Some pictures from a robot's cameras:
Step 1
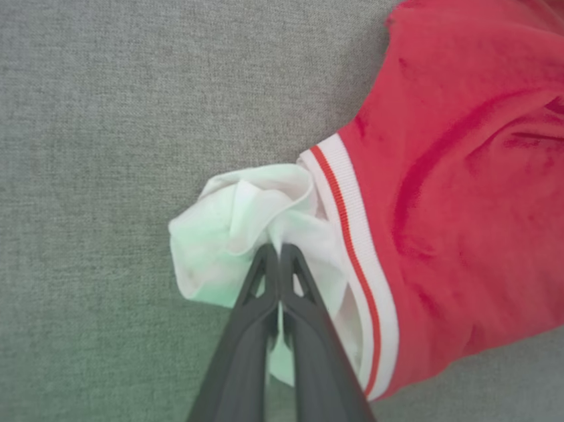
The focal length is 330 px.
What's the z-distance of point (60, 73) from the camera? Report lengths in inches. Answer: 5
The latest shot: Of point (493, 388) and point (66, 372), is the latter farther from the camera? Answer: Nope
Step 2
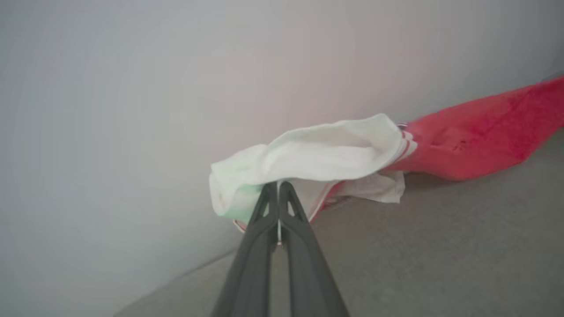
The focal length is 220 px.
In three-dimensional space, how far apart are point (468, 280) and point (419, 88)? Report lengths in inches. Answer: 10
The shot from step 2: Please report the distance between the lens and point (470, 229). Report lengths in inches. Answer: 6
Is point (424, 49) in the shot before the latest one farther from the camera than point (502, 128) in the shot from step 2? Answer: Nope
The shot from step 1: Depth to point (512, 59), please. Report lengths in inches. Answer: 7
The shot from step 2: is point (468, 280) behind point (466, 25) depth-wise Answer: Nope
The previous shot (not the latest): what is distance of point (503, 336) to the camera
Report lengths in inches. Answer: 6
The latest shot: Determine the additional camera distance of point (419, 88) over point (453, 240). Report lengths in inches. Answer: 6
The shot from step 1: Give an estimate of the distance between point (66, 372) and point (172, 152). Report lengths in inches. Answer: 3
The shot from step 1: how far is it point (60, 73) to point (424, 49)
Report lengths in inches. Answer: 6
